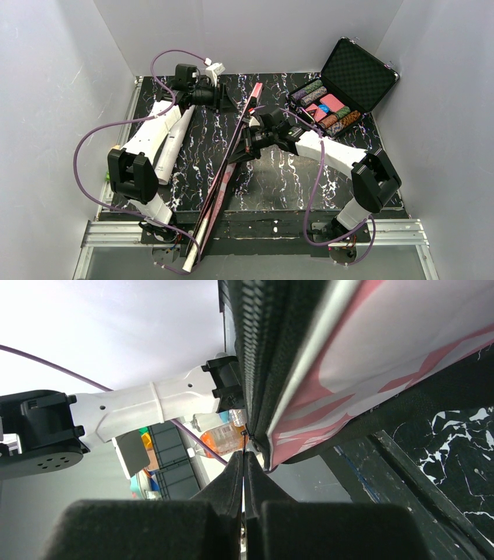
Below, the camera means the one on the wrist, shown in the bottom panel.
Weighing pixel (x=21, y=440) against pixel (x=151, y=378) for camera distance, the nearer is pixel (x=21, y=440).
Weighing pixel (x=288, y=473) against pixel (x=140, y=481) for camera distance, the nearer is pixel (x=288, y=473).
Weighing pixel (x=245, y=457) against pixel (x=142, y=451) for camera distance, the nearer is pixel (x=245, y=457).
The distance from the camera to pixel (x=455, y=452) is 9 inches.
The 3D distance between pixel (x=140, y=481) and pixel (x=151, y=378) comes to 73 inches.
